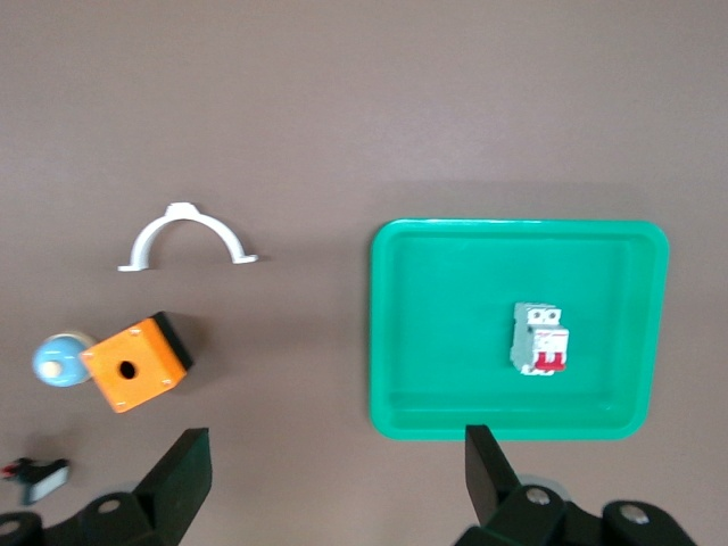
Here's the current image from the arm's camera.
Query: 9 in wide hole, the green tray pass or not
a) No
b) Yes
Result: a
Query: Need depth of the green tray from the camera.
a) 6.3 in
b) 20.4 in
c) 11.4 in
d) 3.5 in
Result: b
